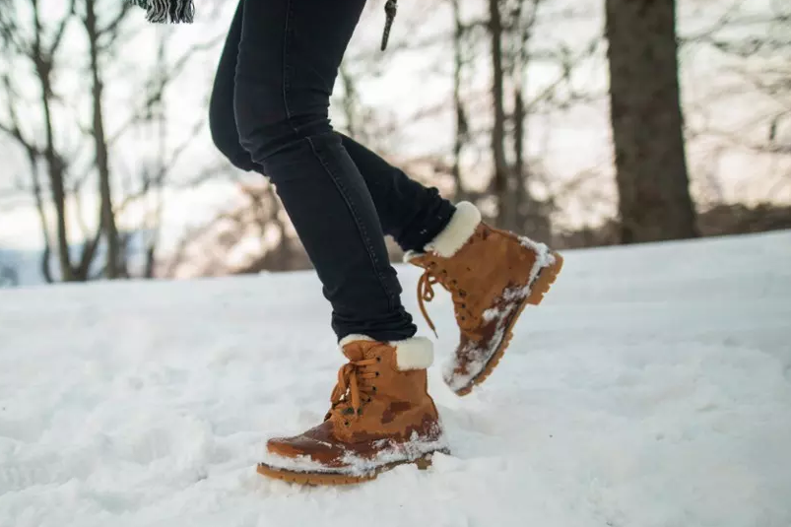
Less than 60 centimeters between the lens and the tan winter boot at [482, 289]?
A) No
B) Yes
A)
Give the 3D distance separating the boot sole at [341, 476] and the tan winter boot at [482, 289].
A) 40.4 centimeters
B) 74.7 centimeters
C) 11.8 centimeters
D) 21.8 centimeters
A)
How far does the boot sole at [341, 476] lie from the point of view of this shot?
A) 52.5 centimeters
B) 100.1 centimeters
B)
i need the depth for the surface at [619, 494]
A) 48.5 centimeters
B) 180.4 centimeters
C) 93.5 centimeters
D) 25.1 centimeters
C)
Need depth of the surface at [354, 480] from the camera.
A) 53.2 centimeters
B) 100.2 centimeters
B)
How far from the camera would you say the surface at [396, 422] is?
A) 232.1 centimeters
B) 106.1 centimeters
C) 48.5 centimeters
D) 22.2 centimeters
B)
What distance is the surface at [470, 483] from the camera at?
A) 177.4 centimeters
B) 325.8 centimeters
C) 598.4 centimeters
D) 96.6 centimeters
D)
